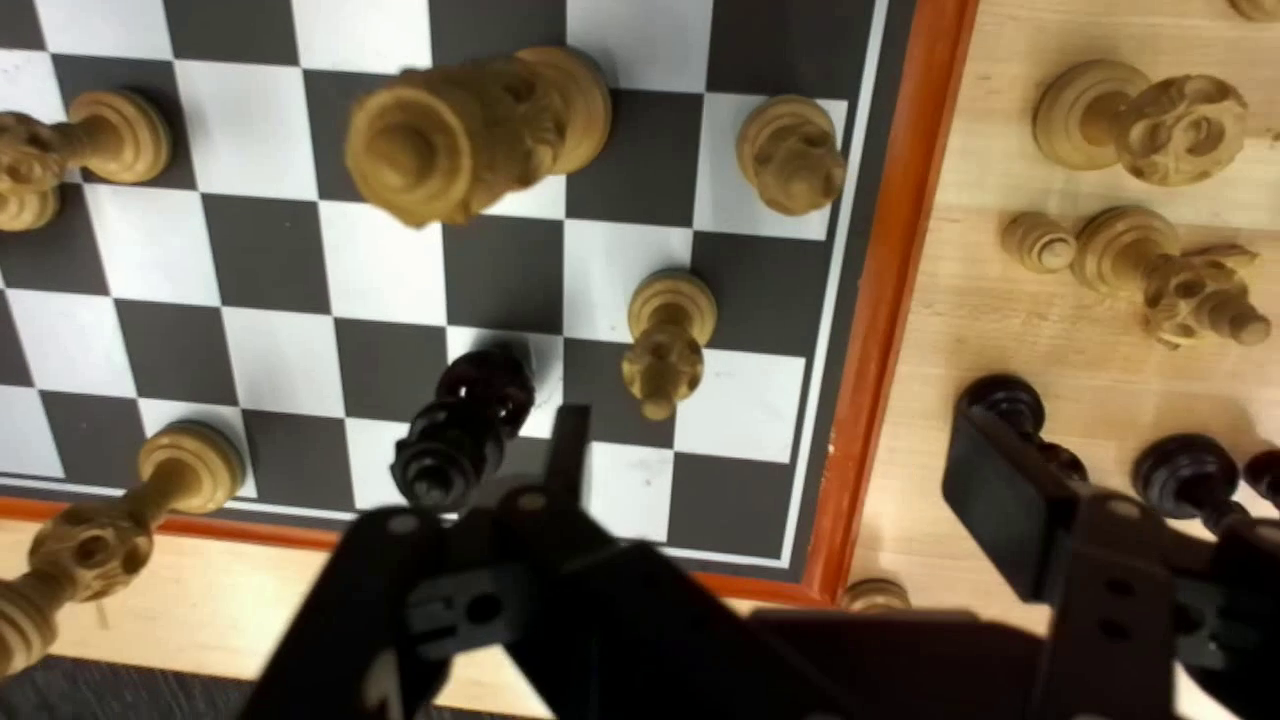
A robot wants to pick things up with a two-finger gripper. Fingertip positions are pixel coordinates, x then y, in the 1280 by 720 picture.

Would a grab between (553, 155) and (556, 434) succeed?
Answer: No

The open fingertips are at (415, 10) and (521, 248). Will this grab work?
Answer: Yes

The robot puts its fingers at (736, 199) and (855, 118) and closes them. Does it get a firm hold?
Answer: Yes

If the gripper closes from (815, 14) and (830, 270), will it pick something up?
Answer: Yes

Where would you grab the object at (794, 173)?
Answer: [[716, 195], [872, 113]]

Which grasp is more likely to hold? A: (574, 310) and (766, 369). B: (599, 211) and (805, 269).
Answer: A

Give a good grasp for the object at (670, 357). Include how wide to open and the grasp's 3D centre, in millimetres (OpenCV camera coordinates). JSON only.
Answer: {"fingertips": [[646, 425], [698, 247]], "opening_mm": 56, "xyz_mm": [8, -5, 204]}

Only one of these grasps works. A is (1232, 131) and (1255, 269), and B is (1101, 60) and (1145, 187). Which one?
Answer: B

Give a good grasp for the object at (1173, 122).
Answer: [[1087, 208], [1175, 22]]

